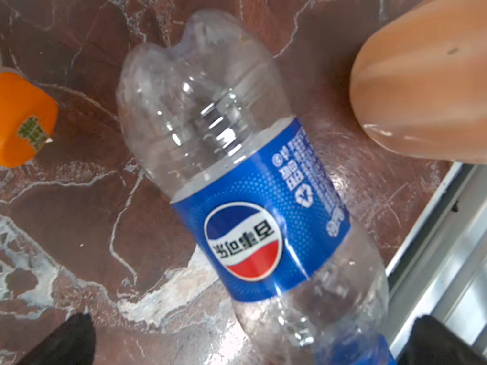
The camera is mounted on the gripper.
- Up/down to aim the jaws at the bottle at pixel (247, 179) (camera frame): Up
